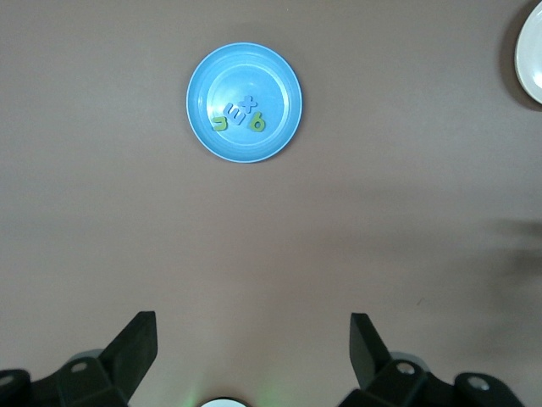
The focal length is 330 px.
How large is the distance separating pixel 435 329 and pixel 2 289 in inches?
34.83

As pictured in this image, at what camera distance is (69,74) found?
0.58m

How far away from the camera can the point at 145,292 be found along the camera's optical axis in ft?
2.16

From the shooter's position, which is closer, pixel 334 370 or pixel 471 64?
pixel 471 64

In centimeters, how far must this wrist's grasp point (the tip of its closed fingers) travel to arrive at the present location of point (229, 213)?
46.9

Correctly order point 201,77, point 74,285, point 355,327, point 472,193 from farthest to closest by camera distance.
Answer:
point 74,285 > point 472,193 > point 201,77 > point 355,327

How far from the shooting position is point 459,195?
2.021 feet

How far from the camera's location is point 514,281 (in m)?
0.65

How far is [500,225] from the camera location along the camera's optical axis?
626 mm

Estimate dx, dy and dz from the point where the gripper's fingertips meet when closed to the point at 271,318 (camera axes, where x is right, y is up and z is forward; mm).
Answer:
(6, -164, 502)

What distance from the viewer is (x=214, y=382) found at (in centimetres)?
69.6

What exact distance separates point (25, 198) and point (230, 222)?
1.294 ft

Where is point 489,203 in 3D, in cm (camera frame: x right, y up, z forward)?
(41.1, 0.6, 61.8)

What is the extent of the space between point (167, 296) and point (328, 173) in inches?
15.75

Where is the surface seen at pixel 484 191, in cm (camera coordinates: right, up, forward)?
(39.8, 3.0, 61.4)

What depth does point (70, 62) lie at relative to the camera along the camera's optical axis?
57.4 cm

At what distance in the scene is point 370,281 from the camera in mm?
649

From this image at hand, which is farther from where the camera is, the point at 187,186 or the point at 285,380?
the point at 285,380

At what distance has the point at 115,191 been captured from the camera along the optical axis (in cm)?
61.8

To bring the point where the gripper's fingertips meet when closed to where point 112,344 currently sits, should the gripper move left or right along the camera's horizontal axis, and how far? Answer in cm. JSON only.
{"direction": "left", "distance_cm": 4.9}

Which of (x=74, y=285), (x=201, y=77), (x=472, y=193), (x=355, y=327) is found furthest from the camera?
(x=74, y=285)

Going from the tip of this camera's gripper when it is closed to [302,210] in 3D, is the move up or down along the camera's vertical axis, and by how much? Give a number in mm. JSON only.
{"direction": "up", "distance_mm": 56}

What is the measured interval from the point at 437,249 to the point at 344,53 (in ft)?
1.33

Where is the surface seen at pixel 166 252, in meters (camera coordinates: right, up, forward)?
(-0.210, -0.088, 0.640)

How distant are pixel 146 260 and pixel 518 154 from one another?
73.2 cm

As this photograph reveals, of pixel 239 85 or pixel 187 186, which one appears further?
pixel 187 186

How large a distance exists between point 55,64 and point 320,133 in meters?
0.49
